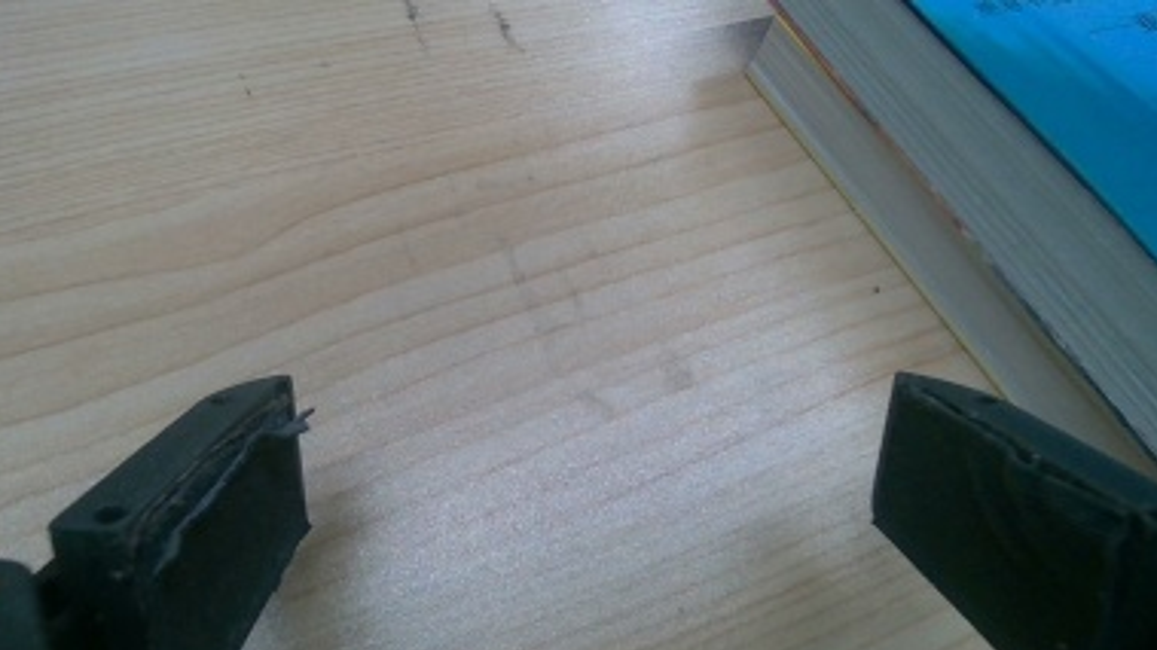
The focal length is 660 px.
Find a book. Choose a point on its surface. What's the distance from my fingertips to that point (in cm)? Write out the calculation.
Where the fingertips would meet: at (573, 410), depth ≈ 11.4 cm
Book: at (1036, 270), depth ≈ 11.0 cm
Ahead = object depth - fingertip depth = 11.0 - 11.4 = -0.4 cm
Right of the fingertips ≈ 7.7 cm
Down from the fingertips ≈ -2.4 cm
Total distance = sqrt(ahead^2 + right^2 + down^2) = sqrt((-0.4)^2 + 7.7^2 + (-2.4)^2) = 8.1 cm
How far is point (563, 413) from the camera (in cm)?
11.9
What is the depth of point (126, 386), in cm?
11.6
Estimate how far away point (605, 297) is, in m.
0.130
